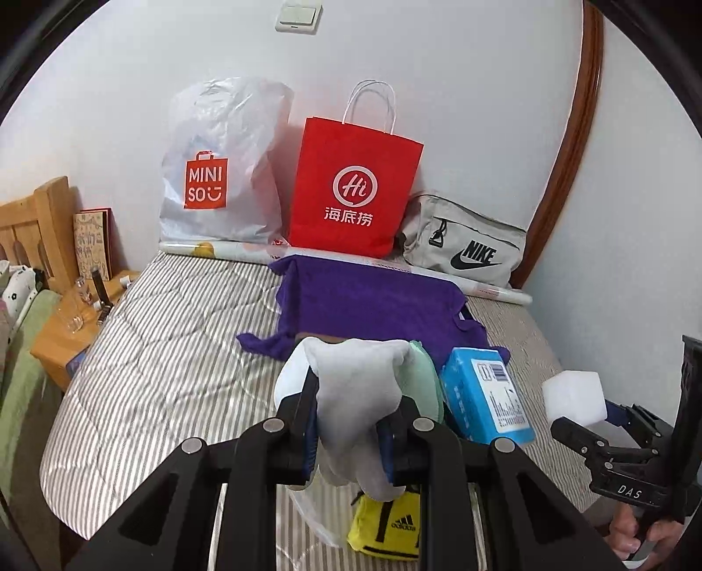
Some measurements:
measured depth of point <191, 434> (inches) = 9.1
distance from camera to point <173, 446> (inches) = 8.4
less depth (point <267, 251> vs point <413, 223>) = point <267, 251>
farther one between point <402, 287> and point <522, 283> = point <522, 283>
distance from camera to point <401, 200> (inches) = 20.0
